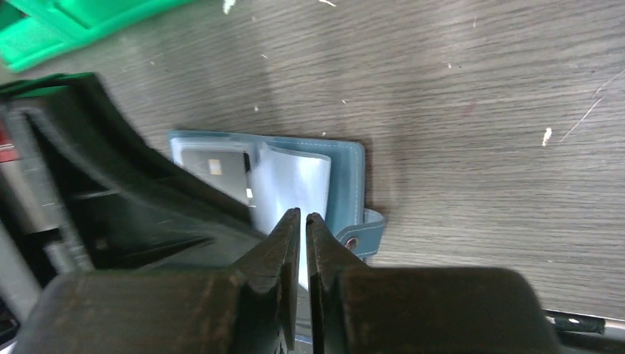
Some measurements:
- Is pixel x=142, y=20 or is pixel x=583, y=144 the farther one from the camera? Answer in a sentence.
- Out of pixel x=142, y=20 and pixel x=583, y=144, the one further from the camera is pixel x=142, y=20.
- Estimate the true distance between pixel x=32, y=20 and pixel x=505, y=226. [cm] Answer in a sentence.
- The vector from pixel x=32, y=20 to pixel x=505, y=226 has a length of 32.7 centimeters.
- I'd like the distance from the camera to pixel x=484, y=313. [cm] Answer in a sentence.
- In this image, the depth of pixel x=484, y=313 is roughly 3.1 centimeters.
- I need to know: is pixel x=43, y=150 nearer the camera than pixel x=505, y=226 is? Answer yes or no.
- yes
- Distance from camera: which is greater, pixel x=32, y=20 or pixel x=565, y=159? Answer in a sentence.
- Measured from the camera, the farther of pixel x=32, y=20 and pixel x=565, y=159 is pixel x=32, y=20.
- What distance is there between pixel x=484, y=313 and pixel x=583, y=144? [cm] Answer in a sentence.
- Between pixel x=484, y=313 and pixel x=583, y=144, the distance is 15.0 centimeters.
